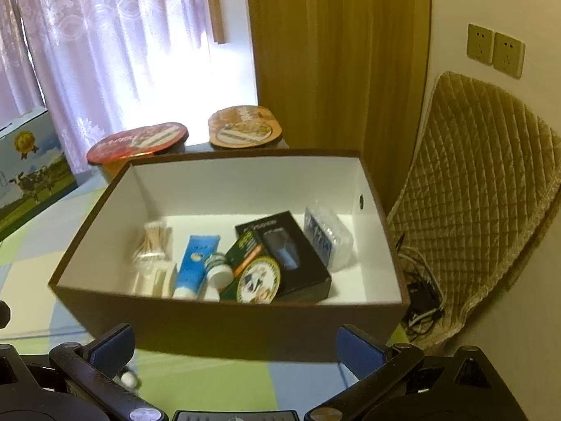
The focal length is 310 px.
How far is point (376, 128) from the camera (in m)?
0.74
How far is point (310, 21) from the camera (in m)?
0.52
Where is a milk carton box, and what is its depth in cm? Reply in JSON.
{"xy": [5, 190], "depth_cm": 49.4}
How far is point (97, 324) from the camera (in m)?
0.31
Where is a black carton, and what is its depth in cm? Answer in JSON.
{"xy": [290, 252], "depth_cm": 36.3}
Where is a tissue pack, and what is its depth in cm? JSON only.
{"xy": [327, 231], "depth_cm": 36.8}
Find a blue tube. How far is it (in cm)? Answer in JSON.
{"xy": [195, 264], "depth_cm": 40.7}
